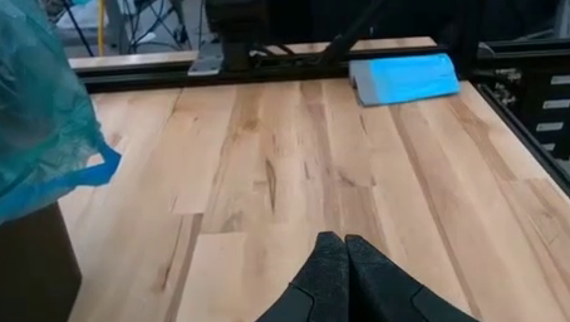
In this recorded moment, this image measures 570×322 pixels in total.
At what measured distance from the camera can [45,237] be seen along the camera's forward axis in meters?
0.28

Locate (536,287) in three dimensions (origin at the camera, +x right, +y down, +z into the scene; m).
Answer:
(0.192, 0.096, 0.291)

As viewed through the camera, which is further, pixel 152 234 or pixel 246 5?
pixel 246 5

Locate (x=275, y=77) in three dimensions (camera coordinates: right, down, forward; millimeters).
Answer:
(-14, -134, 670)

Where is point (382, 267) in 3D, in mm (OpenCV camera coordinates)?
(20, 22, 82)

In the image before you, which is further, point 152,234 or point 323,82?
point 323,82

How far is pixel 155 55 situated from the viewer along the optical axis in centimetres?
78.0

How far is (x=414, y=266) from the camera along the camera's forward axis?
0.32 metres

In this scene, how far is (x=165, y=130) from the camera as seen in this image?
1.837ft

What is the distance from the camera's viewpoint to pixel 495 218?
0.36 m

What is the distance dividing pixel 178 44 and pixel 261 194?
2.90 metres

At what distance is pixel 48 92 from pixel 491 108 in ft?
1.69

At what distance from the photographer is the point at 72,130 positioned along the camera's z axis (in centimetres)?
24.7

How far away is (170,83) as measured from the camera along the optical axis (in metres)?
0.68

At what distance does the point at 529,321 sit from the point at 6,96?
13.64 inches

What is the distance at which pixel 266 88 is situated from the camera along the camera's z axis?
2.150 ft

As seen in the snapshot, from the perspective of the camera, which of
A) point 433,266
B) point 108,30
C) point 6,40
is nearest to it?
point 6,40

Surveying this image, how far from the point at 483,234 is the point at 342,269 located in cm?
31.3

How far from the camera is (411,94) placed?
0.58 m

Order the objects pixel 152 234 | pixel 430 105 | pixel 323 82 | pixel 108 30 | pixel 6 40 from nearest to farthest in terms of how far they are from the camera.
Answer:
pixel 6 40 → pixel 152 234 → pixel 430 105 → pixel 323 82 → pixel 108 30

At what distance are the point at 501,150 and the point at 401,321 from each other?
45.9 cm

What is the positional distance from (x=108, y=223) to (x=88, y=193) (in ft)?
0.22

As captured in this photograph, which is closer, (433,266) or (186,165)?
(433,266)
